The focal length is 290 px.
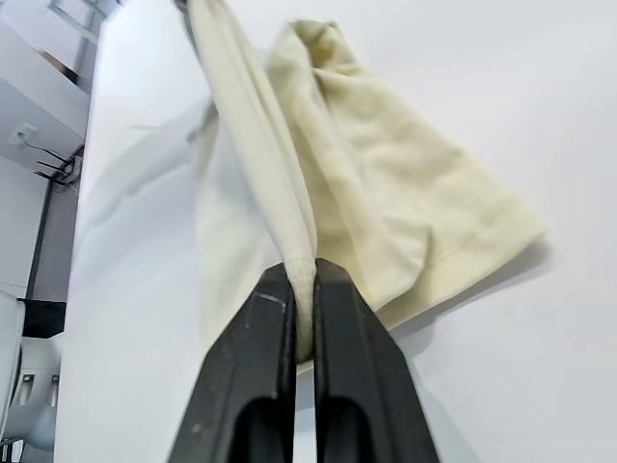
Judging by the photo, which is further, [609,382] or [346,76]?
[346,76]

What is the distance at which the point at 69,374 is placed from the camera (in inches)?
10.51

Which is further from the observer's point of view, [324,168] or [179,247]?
[179,247]

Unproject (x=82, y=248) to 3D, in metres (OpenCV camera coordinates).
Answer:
(-0.252, 0.001, 0.326)

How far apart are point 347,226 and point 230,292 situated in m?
0.092

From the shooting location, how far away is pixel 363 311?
6.7 cm

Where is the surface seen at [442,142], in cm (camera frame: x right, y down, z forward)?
(7.0, -5.6, 15.5)

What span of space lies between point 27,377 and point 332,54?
0.379 metres

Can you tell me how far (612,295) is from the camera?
4.29 inches

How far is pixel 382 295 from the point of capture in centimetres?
13.2

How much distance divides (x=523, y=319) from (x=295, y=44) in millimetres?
224

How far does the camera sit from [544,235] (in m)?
0.124

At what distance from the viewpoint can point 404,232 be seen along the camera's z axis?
0.454 feet

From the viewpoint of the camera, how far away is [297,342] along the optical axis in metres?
0.073

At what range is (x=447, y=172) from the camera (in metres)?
0.146

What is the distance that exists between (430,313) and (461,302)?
1.4 cm

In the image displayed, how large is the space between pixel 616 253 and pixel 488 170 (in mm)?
59

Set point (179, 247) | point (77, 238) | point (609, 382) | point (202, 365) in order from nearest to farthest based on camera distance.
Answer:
point (202, 365)
point (609, 382)
point (179, 247)
point (77, 238)

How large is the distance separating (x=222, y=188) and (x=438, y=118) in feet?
0.521

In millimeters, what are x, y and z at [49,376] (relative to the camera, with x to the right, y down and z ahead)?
(-243, 121, 272)

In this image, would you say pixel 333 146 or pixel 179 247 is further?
pixel 179 247

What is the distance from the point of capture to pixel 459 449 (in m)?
0.118

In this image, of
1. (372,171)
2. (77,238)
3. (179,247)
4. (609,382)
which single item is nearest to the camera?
(609,382)
